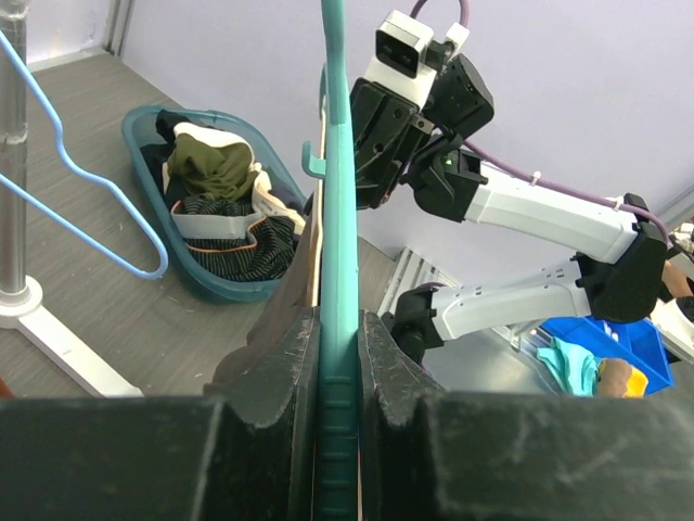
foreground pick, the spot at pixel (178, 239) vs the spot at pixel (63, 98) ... The spot at pixel (178, 239)
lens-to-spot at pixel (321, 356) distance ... 12cm
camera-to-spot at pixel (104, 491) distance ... 3cm
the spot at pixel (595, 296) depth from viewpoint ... 54cm
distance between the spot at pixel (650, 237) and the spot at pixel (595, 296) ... 9cm
